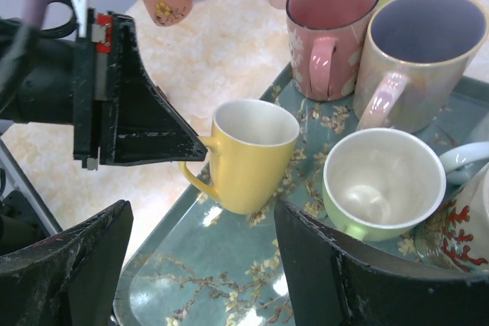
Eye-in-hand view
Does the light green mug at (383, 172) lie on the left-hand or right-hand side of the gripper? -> right
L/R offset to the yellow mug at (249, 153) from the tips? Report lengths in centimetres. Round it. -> 4 cm right
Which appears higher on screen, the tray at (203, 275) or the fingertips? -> the fingertips
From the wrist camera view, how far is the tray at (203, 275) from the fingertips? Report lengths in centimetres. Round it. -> approximately 21 cm
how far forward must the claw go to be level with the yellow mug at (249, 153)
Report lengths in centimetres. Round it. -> approximately 9 cm
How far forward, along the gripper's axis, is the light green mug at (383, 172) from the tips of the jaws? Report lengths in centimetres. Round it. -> approximately 9 cm
